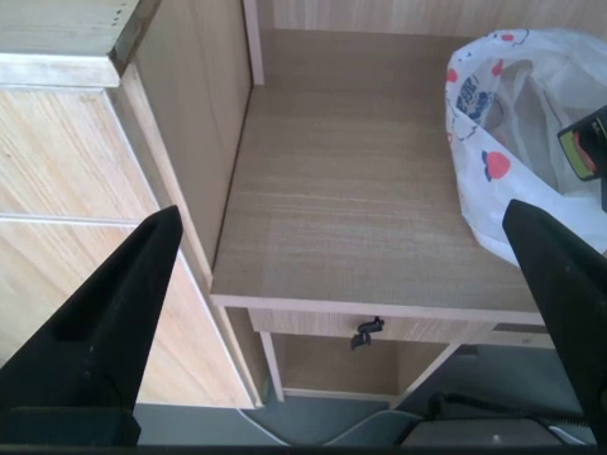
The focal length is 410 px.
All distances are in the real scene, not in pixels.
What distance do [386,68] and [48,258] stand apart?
51.9 cm

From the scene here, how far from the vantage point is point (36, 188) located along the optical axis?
305mm

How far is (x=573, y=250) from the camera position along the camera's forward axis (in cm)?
10.2

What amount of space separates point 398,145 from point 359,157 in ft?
0.186

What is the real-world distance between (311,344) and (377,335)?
507 mm

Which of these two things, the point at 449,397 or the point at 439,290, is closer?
the point at 439,290

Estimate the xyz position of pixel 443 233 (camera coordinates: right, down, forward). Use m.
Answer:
(0.160, 0.007, 0.472)

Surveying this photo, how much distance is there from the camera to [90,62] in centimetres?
21.0

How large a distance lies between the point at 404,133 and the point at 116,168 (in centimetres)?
39.3

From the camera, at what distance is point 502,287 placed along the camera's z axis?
17.10 inches

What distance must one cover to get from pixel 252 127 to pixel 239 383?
0.470m

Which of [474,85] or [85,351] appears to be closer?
[85,351]

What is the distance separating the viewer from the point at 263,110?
584 millimetres

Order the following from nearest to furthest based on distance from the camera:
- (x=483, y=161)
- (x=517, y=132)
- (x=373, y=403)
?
(x=483, y=161), (x=517, y=132), (x=373, y=403)

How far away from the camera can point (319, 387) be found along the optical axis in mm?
971

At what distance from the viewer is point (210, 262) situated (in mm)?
433

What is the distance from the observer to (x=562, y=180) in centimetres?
51.1

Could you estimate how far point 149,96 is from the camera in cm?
25.7

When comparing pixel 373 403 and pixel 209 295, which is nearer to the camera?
pixel 209 295

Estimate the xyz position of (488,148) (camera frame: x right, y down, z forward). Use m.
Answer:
(0.183, -0.077, 0.410)

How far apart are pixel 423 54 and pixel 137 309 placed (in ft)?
2.208

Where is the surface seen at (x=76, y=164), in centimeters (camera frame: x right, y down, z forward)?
(-15.1, -4.2, 28.0)

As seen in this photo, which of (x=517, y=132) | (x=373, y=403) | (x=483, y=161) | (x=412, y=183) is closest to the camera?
(x=483, y=161)
